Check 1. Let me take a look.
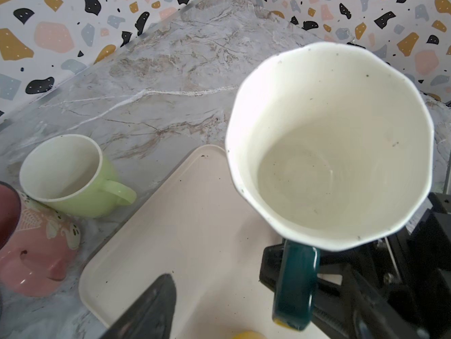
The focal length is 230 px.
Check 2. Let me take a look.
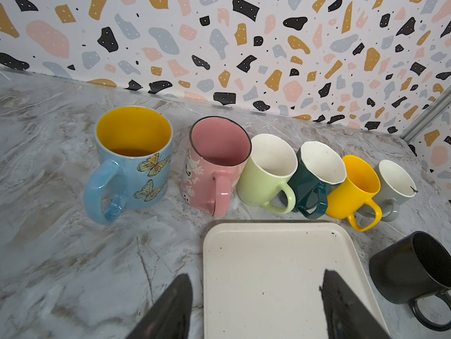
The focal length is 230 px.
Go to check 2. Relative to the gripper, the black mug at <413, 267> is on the right.
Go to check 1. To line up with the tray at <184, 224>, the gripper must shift left.
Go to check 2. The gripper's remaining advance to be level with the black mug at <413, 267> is 0.17 m.
